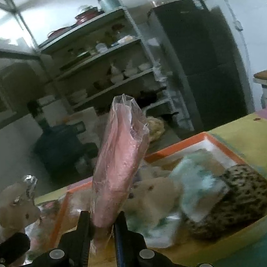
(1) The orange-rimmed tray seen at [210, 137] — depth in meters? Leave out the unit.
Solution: 0.33
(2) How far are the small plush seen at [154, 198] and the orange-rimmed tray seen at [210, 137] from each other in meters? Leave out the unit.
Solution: 0.18
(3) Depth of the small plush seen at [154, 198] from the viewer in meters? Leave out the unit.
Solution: 0.20
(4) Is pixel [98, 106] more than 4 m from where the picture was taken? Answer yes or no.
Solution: no
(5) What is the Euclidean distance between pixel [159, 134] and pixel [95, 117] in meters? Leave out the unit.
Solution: 0.47
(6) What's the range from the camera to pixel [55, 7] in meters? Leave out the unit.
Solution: 1.89
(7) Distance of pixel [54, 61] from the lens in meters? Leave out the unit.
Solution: 2.05
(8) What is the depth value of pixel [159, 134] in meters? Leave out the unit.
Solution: 1.26
